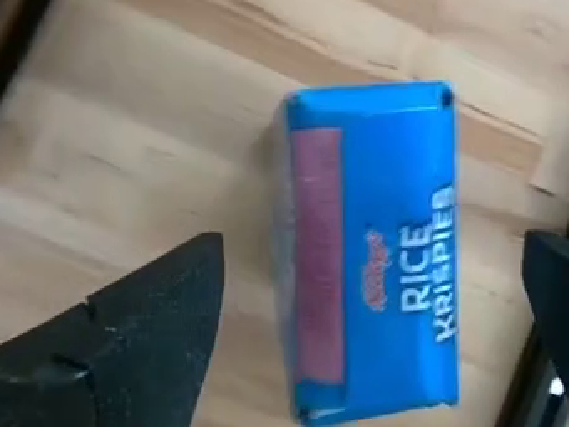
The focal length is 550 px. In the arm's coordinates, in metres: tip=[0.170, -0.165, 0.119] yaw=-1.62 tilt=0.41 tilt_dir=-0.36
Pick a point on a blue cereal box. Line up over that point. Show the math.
Blue cereal box: pixel (363, 233)
Going straight down, the gripper lands at: (373, 248)
Offset right in the picture ≈ -0.002 m
Offset up in the picture ≈ 0.003 m
Picture right, in the arm's axes = (cos(yaw), sin(yaw)) = (cos(-1.62), sin(-1.62)) = (-0.049, -0.999)
Picture up, in the arm's axes = (-sin(yaw), cos(yaw)) = (0.999, -0.049)
Move = offset right · picture right + offset up · picture up = -0.002 · (-0.049, -0.999) + 0.003 · (0.999, -0.049) = (0.003, 0.002) m
Target = tip + move = (0.170, -0.165) + (0.003, 0.002) = (0.173, -0.163) m
Distance to move = √(0.003² + 0.002²) = 0.004 m
Already lined up (within 0.02 m)? 0.004 < 0.02, so yes
